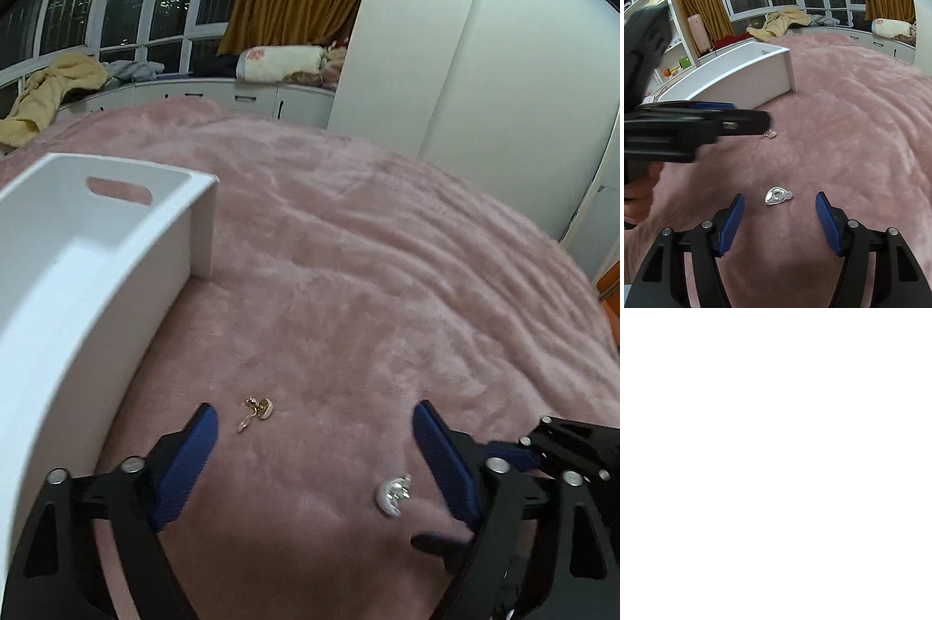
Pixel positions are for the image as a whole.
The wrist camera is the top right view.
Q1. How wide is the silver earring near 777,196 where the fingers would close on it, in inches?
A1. 0.8 in

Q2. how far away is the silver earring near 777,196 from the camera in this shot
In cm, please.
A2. 15.1 cm

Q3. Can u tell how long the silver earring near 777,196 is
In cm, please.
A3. 3.0 cm

